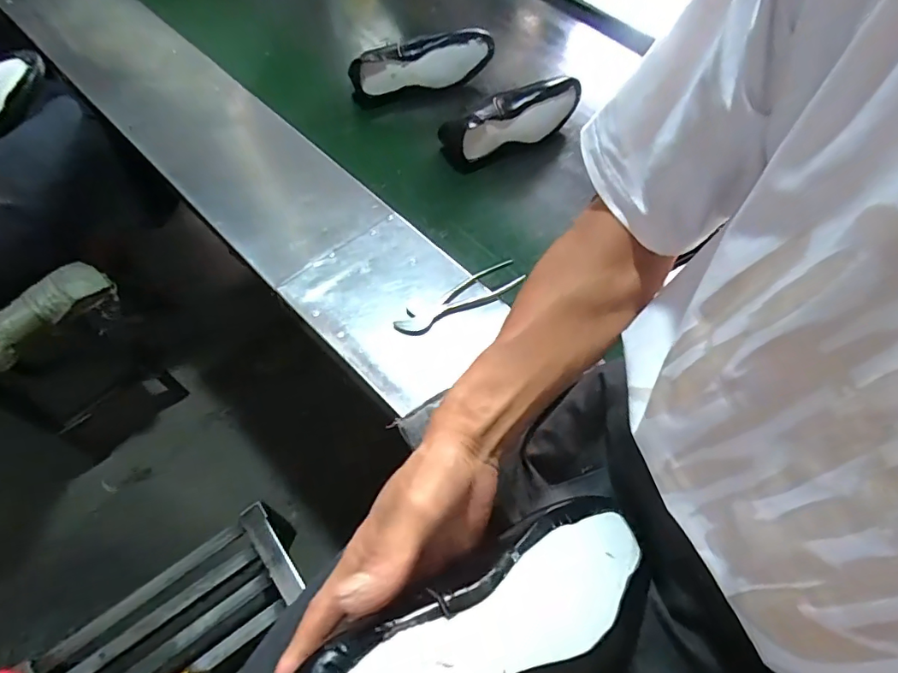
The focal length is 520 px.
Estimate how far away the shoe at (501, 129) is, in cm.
93.5
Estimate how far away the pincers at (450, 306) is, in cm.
72.4
